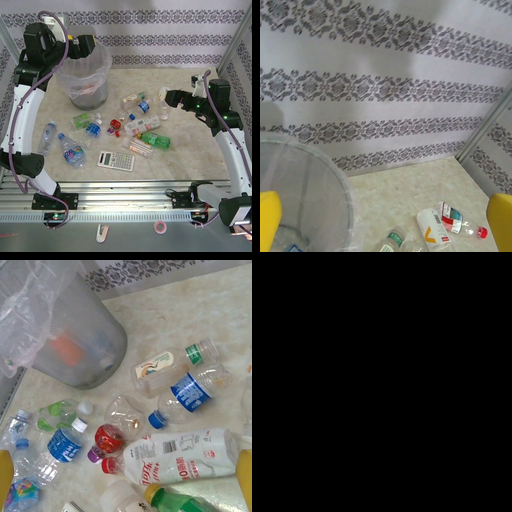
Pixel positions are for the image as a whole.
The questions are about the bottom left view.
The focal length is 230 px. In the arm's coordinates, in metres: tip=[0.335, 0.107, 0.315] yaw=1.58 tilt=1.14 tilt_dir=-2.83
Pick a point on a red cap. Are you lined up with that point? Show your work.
Red cap: at (109, 465)
Going straight down, the gripper lands at: (247, 508)
Gap right in the picture ≈ -0.209 m
Gap up in the picture ≈ 0.076 m
Picture right, in the arm's axes = (cos(yaw), sin(yaw)) = (cos(1.58), sin(1.58)) = (-0.009, 1.000)
Picture up, in the arm's axes = (-sin(yaw), cos(yaw)) = (-1.000, -0.009)
Move = gap right * picture right + gap up * picture up = -0.209 * (-0.009, 1.000) + 0.076 * (-1.000, -0.009) = (-0.074, -0.210) m
Goal = tip + move = (0.335, 0.107) + (-0.074, -0.210) = (0.261, -0.103) m
Distance to move = sqrt((-0.074)^2 + (-0.210)^2) = 0.223 m
Lined up (within 0.02 m)? 0.223 >= 0.02, so no
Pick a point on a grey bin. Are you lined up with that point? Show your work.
Grey bin: at (94, 344)
Going straight down, the gripper lands at: (247, 508)
Gap right in the picture ≈ -0.198 m
Gap up in the picture ≈ 0.308 m
Picture right, in the arm's axes = (cos(yaw), sin(yaw)) = (cos(1.58), sin(1.58)) = (-0.009, 1.000)
Picture up, in the arm's axes = (-sin(yaw), cos(yaw)) = (-1.000, -0.009)
Move = gap right * picture right + gap up * picture up = -0.198 * (-0.009, 1.000) + 0.308 * (-1.000, -0.009) = (-0.306, -0.201) m
Goal = tip + move = (0.335, 0.107) + (-0.306, -0.201) = (0.029, -0.094) m
Distance to move = sqrt((-0.306)^2 + (-0.201)^2) = 0.366 m
Lined up (within 0.02 m)? 0.366 >= 0.02, so no
